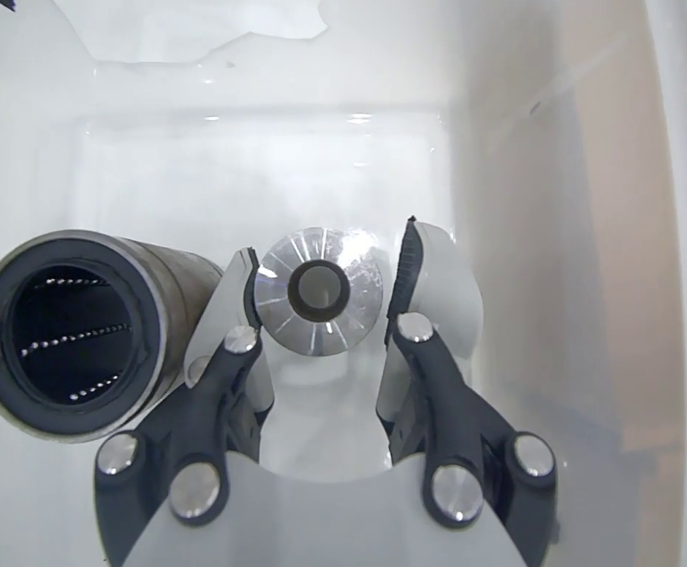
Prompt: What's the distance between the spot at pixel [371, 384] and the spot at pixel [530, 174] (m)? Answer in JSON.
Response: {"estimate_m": 0.104}

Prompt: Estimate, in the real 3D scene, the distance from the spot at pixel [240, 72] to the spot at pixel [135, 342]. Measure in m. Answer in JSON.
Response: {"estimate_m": 0.102}

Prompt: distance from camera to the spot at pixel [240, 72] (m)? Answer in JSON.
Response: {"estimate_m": 0.123}

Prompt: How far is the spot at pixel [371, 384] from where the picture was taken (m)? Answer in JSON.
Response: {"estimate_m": 0.156}

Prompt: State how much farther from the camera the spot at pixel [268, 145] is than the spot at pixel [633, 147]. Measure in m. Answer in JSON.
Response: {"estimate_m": 0.082}

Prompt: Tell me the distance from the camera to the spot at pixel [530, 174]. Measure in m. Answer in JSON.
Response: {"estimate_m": 0.104}

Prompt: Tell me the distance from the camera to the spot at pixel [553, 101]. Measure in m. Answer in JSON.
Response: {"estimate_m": 0.090}

